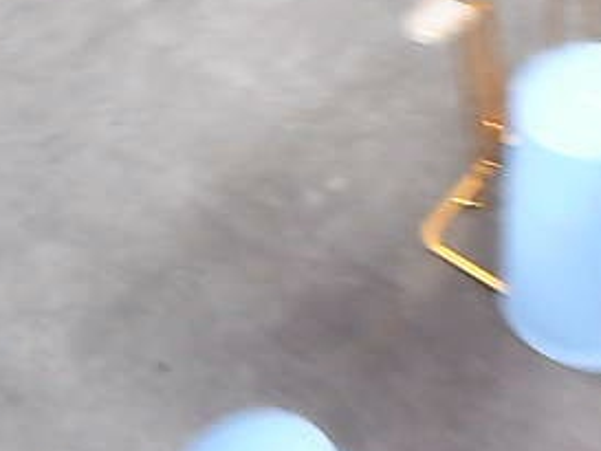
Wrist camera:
Behind point (478, 141), at a greater camera distance, sits point (23, 104), by 11.6 centimeters.
The camera sees point (7, 56) at a depth of 68.9 centimeters.
Going straight from point (569, 9) to point (7, 56) covers 35.8 centimeters.
The camera sees point (569, 9) at a depth of 58.4 centimeters.
Straight-line distance, point (168, 14) to point (478, 141): 24.2 centimeters.
In the real scene, point (353, 170) and point (23, 104) are separated by 22.7 centimeters, point to point.
